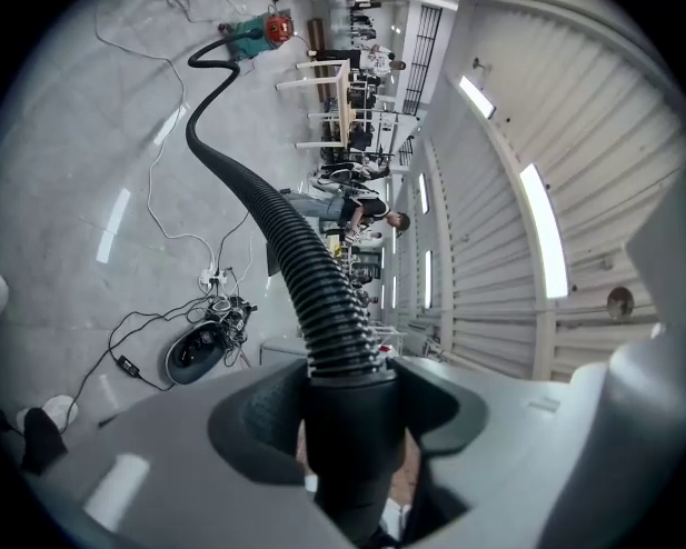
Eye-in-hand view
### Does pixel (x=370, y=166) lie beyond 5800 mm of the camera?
no

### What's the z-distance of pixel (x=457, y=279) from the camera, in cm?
276 cm

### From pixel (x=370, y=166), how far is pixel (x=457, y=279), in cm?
287 cm

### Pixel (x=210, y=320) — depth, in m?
0.84 m

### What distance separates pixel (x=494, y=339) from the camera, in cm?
169 cm

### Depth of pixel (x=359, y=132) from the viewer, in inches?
122 in

